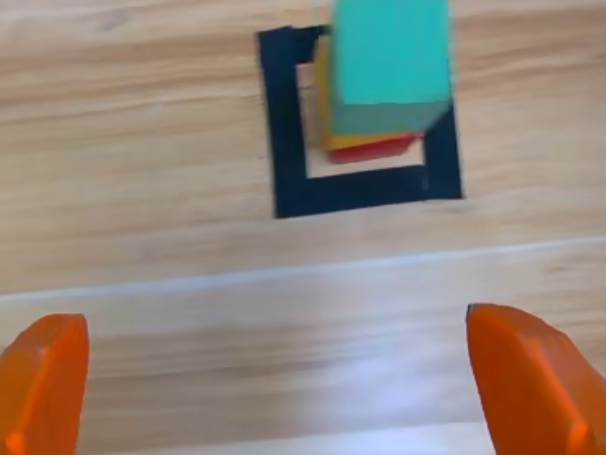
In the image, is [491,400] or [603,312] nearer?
[491,400]

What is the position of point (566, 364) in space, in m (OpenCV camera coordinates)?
(0.045, 0.024, 0.111)

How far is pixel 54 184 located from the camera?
0.347 metres

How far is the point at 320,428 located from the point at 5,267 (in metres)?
0.195

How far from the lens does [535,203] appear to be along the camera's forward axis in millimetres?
358

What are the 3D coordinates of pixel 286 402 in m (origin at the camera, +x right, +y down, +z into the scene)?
(-0.009, 0.094, 0.339)

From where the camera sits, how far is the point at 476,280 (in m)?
0.352

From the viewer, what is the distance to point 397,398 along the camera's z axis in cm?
34.2

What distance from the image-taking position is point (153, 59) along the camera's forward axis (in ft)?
1.173

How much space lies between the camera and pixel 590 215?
0.359 metres

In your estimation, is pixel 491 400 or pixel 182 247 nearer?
pixel 491 400

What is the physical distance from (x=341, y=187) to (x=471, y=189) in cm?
6.9

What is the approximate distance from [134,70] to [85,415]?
0.192 metres

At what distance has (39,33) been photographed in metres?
0.356

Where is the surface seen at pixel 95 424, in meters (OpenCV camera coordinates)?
(-0.114, 0.108, 0.332)

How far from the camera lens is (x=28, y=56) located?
35.4 centimetres

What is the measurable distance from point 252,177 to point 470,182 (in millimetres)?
117

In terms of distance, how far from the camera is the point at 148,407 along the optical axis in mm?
335

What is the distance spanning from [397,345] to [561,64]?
17.5 centimetres

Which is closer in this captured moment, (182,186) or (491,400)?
(491,400)
